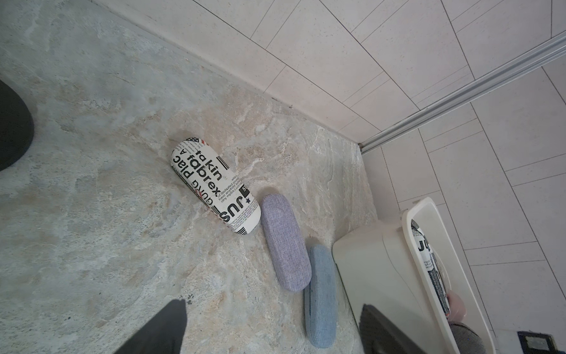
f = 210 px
Operator: Between point column 114, row 76 and point column 288, row 298, how much farther out is the latter?
Robot: 6.6 cm
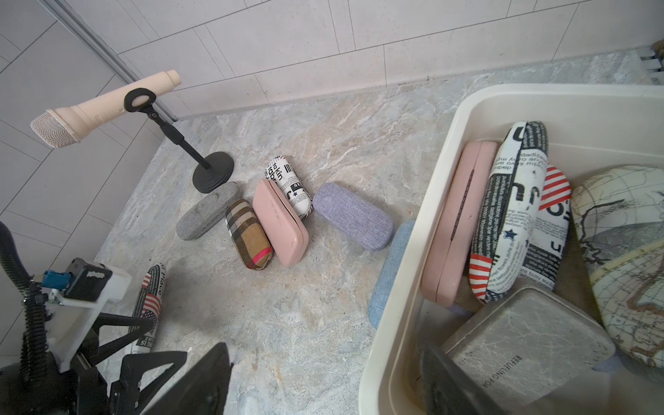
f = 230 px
Operator: Between point column 354, row 349 and point column 63, row 243, how much farther out is the latter?
Robot: 28.5 cm
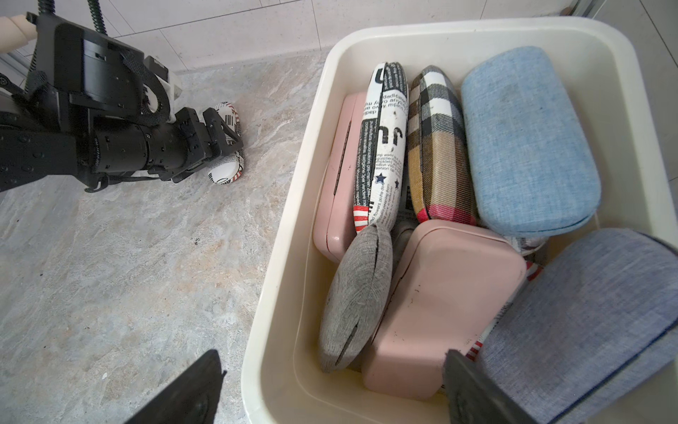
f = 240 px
Operator: Between point column 438, row 133 and point column 328, row 142, how much farther out is the latter?
Robot: 3.4 cm
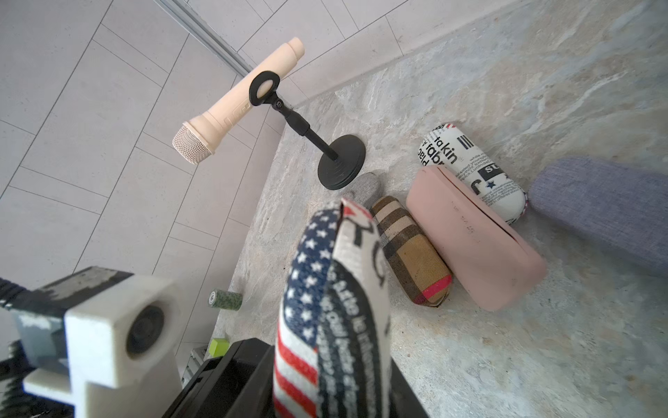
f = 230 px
Operator: Between point column 581, row 351 and point column 585, row 125, how much farther out is the latter?
Robot: 5.1 cm
